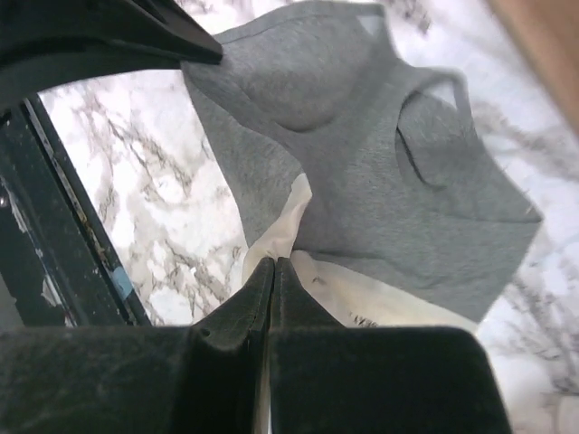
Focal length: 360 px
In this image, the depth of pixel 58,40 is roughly 4.3 in.
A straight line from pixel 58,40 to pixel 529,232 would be 12.7 in long.
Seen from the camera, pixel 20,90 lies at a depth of 4.5 in.
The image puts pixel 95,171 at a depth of 15.6 in.
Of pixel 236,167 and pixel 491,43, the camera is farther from pixel 491,43.
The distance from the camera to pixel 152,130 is 14.8 in.
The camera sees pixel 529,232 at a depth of 11.2 in.
